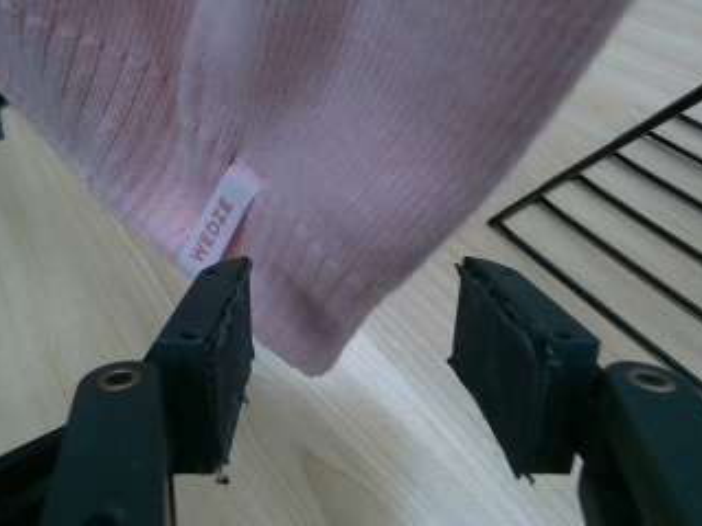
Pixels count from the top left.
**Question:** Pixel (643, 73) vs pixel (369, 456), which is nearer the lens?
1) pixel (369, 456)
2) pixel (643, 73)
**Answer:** 1

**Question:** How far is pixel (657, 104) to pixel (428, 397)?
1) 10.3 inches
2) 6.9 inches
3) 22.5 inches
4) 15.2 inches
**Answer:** 1

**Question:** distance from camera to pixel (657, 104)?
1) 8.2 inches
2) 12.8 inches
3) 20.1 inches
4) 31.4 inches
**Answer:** 2

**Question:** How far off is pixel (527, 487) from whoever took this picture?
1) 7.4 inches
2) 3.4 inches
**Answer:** 1

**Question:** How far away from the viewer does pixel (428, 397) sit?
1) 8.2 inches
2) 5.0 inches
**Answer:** 1

